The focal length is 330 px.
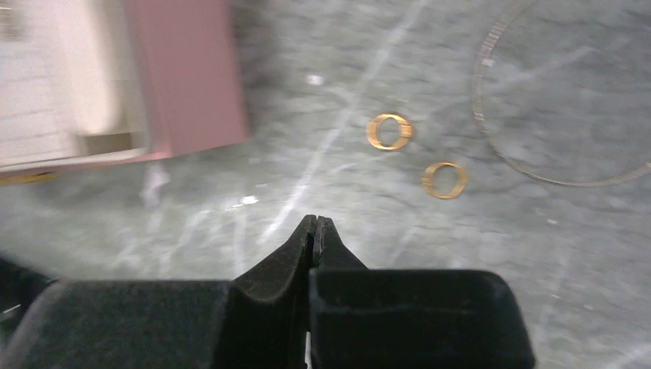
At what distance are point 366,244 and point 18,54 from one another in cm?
21.5

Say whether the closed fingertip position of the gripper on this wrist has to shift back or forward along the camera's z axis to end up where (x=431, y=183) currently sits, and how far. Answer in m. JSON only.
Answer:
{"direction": "forward", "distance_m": 0.051}

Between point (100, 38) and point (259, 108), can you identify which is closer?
point (100, 38)

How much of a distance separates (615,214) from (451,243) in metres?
0.09

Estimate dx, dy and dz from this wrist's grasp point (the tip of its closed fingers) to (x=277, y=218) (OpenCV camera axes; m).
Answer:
(-0.032, 0.006, 0.085)

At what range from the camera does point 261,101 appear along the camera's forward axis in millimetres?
217

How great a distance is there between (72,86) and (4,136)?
67 mm

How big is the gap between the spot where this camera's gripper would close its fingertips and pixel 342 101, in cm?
8.8

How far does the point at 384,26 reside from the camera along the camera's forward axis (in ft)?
0.61

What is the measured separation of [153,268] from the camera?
0.28m

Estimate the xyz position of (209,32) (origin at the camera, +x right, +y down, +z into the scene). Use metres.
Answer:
(-0.070, -0.086, 0.190)

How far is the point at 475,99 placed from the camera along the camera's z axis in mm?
183

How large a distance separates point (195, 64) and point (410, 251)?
0.548 ft

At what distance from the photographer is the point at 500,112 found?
18.1cm

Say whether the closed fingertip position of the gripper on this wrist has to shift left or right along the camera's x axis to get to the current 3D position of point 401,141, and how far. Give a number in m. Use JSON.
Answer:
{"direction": "right", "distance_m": 0.048}

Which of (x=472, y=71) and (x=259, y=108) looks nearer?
(x=472, y=71)

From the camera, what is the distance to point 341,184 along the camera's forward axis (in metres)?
0.22

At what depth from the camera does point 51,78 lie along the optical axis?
162mm

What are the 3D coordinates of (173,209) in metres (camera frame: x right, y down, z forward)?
(-0.123, 0.021, 0.258)

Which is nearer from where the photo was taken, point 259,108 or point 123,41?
point 123,41

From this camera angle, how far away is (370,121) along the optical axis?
20.2 centimetres

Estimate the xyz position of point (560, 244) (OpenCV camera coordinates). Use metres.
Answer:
(0.131, 0.035, 0.188)

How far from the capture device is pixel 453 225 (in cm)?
20.2

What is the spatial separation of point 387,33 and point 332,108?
0.05 metres

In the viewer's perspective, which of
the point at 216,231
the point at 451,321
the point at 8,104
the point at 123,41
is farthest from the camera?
the point at 216,231

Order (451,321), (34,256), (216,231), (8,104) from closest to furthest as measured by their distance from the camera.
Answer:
1. (451,321)
2. (8,104)
3. (216,231)
4. (34,256)
